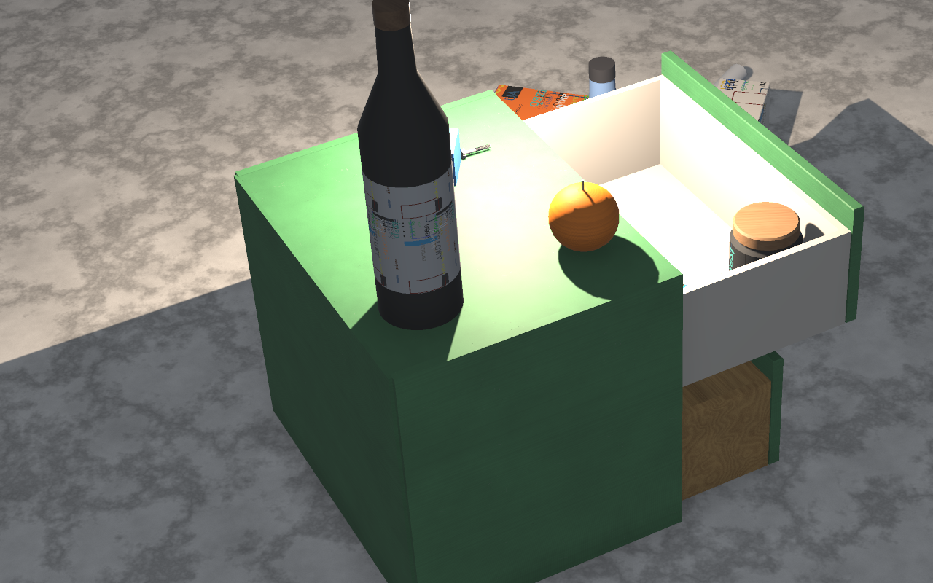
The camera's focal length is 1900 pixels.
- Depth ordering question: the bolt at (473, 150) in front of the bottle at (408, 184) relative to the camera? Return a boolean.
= false
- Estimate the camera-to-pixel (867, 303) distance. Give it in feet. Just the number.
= 7.0
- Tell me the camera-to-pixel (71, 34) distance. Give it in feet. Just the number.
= 9.0
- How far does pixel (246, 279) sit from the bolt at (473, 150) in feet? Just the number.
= 1.6
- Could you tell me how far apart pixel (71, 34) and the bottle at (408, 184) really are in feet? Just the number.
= 4.4
